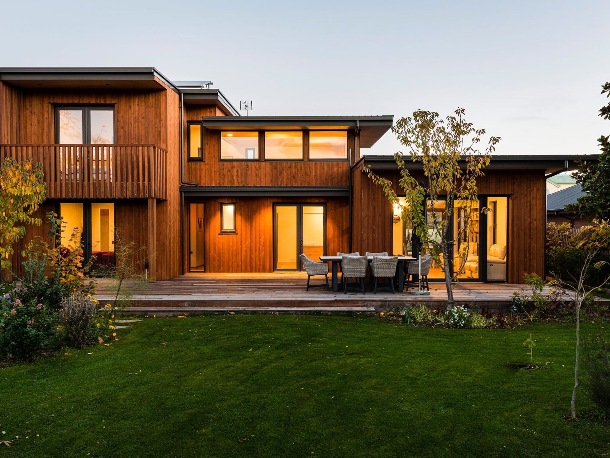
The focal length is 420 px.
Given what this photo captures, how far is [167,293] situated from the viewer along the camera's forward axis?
367 inches

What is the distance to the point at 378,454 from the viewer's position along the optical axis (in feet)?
10.5

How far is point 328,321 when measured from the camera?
7695mm

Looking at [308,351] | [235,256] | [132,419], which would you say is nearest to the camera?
[132,419]

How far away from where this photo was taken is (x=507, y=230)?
1076 cm

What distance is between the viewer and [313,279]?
473 inches

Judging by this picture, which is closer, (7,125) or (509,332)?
(509,332)

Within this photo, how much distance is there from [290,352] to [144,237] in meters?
7.78

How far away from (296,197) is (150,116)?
4881 millimetres

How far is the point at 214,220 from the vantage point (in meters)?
13.6

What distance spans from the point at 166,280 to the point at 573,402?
32.5 feet

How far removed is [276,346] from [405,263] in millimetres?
4700

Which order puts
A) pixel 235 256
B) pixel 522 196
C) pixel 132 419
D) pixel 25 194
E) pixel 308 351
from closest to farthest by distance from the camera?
1. pixel 132 419
2. pixel 308 351
3. pixel 25 194
4. pixel 522 196
5. pixel 235 256

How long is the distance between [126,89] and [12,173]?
568cm

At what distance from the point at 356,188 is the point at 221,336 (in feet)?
19.6

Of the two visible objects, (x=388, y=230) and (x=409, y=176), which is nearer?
(x=409, y=176)

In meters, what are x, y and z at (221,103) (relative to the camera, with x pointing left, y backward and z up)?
(2.67, -13.42, 4.00)

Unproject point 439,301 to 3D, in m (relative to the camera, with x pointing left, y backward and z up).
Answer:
(-2.66, -8.41, -1.44)

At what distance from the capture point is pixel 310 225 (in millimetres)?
13540

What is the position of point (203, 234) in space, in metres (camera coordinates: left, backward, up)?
(3.28, -13.69, -0.17)

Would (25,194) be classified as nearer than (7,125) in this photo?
Yes

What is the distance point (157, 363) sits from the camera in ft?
17.6

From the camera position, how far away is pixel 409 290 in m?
9.51
